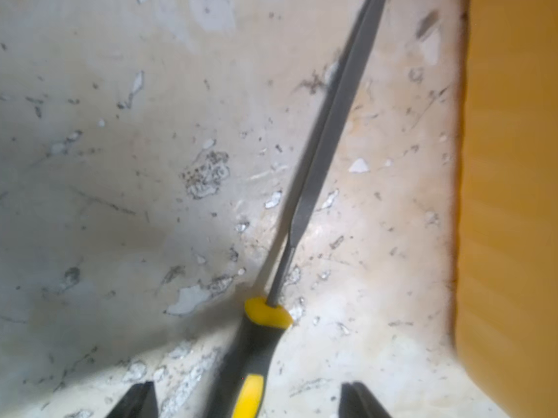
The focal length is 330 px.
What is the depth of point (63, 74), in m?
0.086
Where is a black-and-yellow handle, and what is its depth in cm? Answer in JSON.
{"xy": [234, 405], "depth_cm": 11.3}
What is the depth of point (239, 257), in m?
0.114
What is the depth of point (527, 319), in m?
0.112
